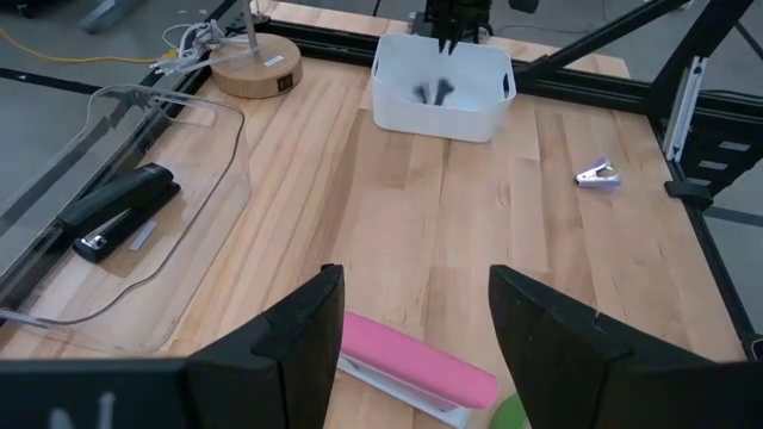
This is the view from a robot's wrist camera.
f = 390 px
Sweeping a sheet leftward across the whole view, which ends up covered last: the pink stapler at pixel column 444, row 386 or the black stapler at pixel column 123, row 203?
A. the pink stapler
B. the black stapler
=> B.
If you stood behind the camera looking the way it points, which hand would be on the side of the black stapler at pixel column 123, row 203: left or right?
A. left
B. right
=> A.
